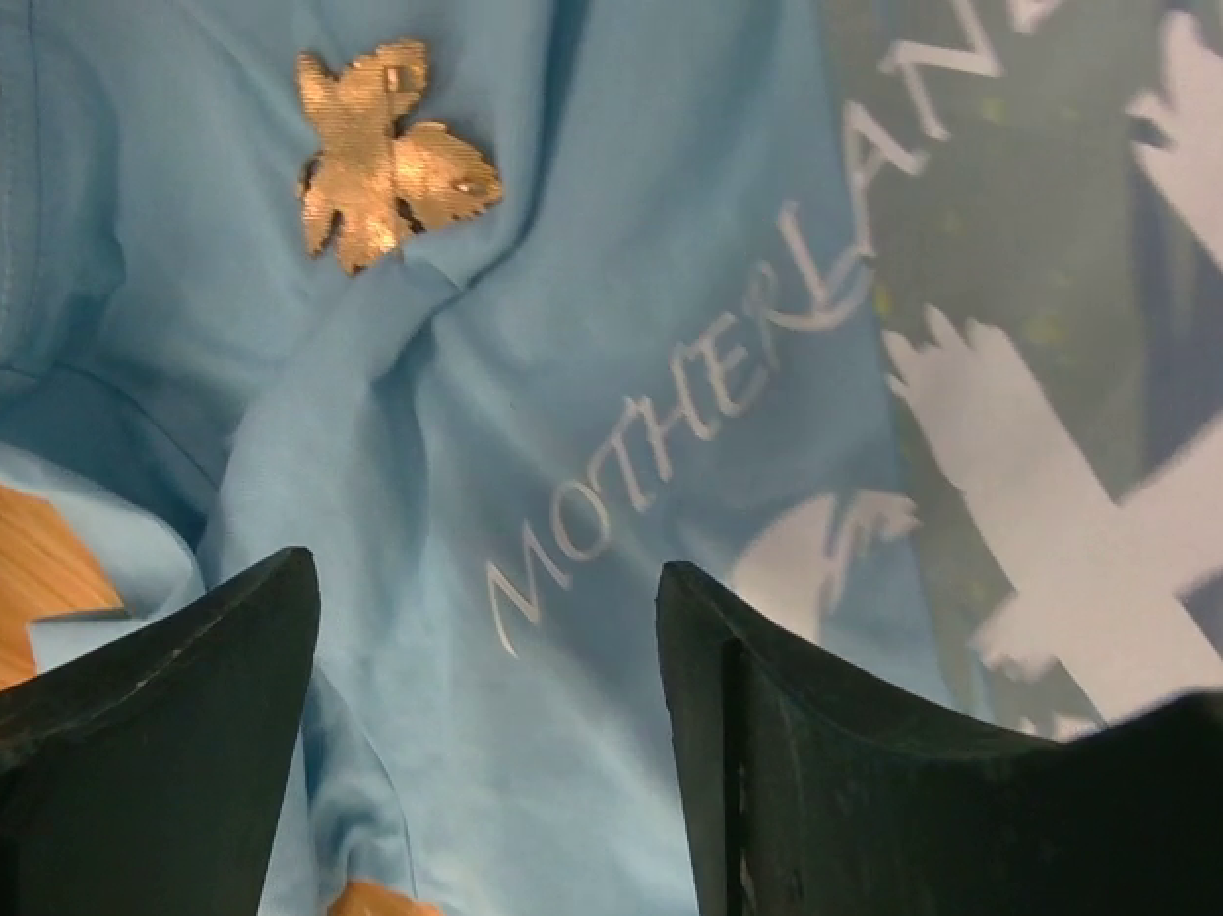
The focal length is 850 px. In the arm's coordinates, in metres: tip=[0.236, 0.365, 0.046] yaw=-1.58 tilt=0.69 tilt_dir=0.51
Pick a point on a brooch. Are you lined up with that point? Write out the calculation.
Brooch: pixel (386, 160)
Spot straight below the gripper: (543, 518)
Gap right in the image ≈ -0.031 m
Gap up in the image ≈ 0.070 m
Image right, in the arm's axes = (cos(yaw), sin(yaw)) = (cos(-1.58), sin(-1.58)) = (-0.009, -1.000)
Image up, in the arm's axes = (-sin(yaw), cos(yaw)) = (1.000, -0.009)
Move = gap right * image right + gap up * image up = -0.031 * (-0.009, -1.000) + 0.070 * (1.000, -0.009) = (0.070, 0.030) m
Goal = tip + move = (0.236, 0.365) + (0.070, 0.030) = (0.306, 0.395) m
Length of the move = sqrt(0.070^2 + 0.030^2) = 0.076 m
Lined up (within 0.02 m)? 0.076 >= 0.02, so no
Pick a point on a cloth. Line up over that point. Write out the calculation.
Cloth: pixel (556, 377)
Spot straight below the gripper: (543, 518)
Gap right in the image ≈ 0.003 m
Gap up in the image ≈ 0.029 m
Image right, in the arm's axes = (cos(yaw), sin(yaw)) = (cos(-1.58), sin(-1.58)) = (-0.009, -1.000)
Image up, in the arm's axes = (-sin(yaw), cos(yaw)) = (1.000, -0.009)
Move = gap right * image right + gap up * image up = 0.003 * (-0.009, -1.000) + 0.029 * (1.000, -0.009) = (0.029, -0.003) m
Goal = tip + move = (0.236, 0.365) + (0.029, -0.003) = (0.265, 0.362) m
Length of the move = sqrt(0.029^2 + (-0.003)^2) = 0.029 m
Lined up before moving (within 0.02 m)? 0.029 >= 0.02, so no
